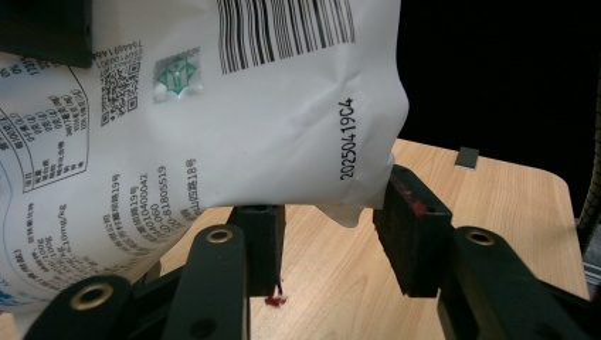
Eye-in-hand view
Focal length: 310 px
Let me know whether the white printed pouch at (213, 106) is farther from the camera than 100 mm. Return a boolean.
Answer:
False
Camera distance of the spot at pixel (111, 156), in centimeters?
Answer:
7.4
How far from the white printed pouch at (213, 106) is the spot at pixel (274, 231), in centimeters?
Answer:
3.2
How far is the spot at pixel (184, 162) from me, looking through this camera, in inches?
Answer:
2.8
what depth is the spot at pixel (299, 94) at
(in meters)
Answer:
0.068
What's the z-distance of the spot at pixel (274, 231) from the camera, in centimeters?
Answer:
7.1
